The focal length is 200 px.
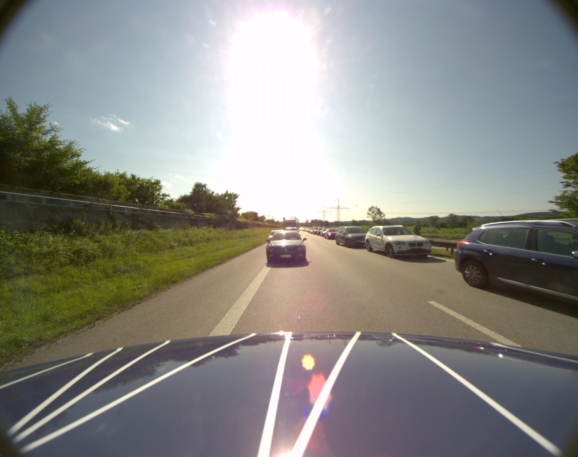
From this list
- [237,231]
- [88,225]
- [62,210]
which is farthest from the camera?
[237,231]

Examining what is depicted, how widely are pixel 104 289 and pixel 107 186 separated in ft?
23.0

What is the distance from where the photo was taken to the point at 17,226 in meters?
6.40

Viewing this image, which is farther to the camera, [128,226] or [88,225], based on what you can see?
[128,226]

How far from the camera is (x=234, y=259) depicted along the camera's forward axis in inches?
463

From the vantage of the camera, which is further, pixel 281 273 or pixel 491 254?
pixel 281 273

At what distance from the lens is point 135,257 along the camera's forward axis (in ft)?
29.2

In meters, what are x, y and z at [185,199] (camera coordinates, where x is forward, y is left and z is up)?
(22.89, 11.82, 3.47)

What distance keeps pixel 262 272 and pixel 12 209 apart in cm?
803

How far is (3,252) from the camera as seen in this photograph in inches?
215

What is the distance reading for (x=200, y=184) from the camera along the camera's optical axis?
23.4 meters

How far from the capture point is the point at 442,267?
25.3 feet

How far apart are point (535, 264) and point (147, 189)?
17.7m

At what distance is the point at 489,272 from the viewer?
14.3ft

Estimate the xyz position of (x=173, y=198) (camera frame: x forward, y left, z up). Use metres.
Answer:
(22.62, 12.96, 3.59)

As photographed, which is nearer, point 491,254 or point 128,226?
point 491,254

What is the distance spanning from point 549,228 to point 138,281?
37.6 feet

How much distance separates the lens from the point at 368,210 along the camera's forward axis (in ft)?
218

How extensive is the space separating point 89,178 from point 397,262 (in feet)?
48.7

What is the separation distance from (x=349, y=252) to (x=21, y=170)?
49.0 ft

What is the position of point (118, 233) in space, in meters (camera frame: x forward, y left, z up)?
(9.63, 8.15, -0.14)

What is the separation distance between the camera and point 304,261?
8.92 meters

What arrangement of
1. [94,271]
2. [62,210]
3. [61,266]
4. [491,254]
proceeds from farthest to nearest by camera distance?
[62,210], [94,271], [61,266], [491,254]
